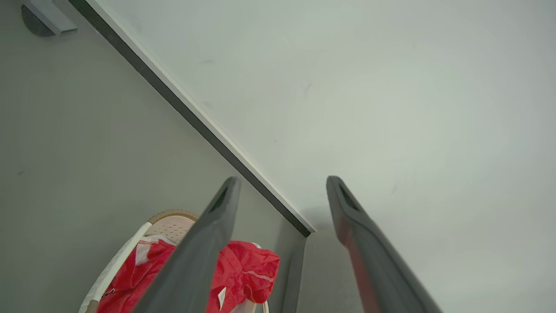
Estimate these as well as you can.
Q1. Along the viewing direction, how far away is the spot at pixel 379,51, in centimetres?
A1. 46.2 cm

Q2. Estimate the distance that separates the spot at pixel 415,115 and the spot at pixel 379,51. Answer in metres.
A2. 0.191 m

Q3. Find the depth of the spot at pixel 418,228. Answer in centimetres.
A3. 77.6 cm

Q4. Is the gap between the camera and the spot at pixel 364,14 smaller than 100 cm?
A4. yes

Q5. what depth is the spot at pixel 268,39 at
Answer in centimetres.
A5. 49.0 cm

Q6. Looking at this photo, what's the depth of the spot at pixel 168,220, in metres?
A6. 0.381 m

